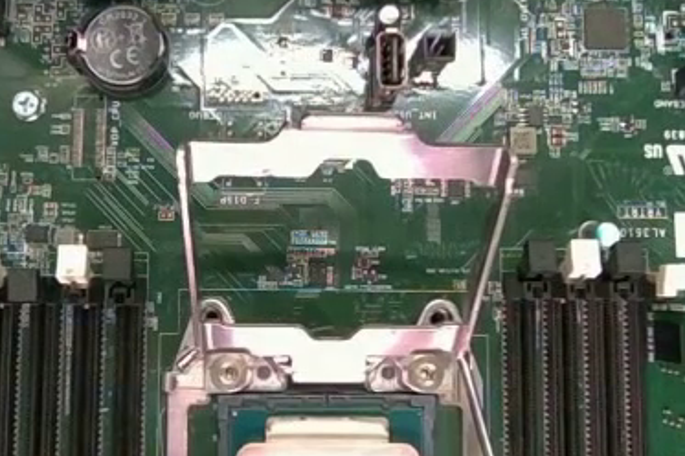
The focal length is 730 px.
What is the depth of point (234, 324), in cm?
17.6
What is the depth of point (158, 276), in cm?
17.8
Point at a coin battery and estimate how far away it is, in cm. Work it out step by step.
Pixel: (114, 52)
Edge pixels: (90, 16), (157, 84)
Size in pixels = √((157 - 90)² + (84 - 16)²) = 95 px
Actual size ≈ 2.3 cm
Distance = focal length × actual size / size in pixels = 730 × 2.3 / 95 = 17.7 cm
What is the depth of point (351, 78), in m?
0.184
